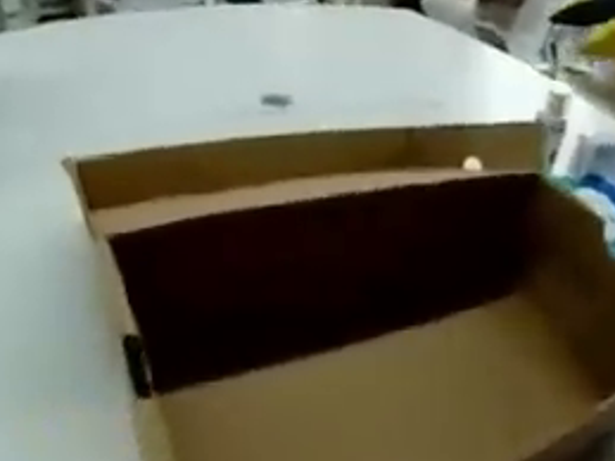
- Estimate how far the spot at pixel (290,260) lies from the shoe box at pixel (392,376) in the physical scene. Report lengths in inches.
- Somewhere around 3.6 inches.
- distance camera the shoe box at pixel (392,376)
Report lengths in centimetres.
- 27.7 centimetres.
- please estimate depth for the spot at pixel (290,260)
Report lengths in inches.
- It's roughly 10.2 inches from the lens.
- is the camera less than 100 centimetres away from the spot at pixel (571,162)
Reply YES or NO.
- YES
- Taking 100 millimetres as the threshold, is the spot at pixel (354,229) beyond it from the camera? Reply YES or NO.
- YES
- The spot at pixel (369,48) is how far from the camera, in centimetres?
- I'd say 82.0 centimetres.
